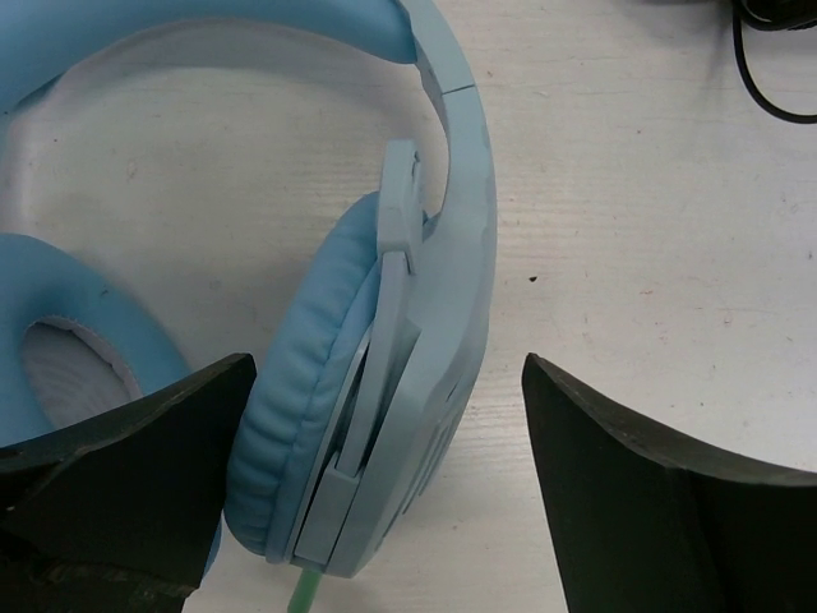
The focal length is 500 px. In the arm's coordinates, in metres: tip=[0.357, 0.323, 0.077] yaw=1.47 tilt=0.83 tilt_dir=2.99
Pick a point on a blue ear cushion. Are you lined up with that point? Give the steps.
Blue ear cushion: at (327, 319)
Where the gripper would land if lowered vertically: (387, 369)
Gap right in the image ≈ -0.014 m
Gap up in the image ≈ 0.018 m
Image right, in the arm's axes = (cos(yaw), sin(yaw)) = (cos(1.47), sin(1.47)) = (0.101, 0.995)
Image up, in the arm's axes = (-sin(yaw), cos(yaw)) = (-0.995, 0.101)
Move = gap right * image right + gap up * image up = -0.014 * (0.101, 0.995) + 0.018 * (-0.995, 0.101) = (-0.019, -0.012) m
New position = tip + move = (0.357, 0.323) + (-0.019, -0.012) = (0.338, 0.311) m
Distance to move = sqrt((-0.019)^2 + (-0.012)^2) = 0.022 m
Lined up (within 0.02 m)? 0.022 >= 0.02, so no
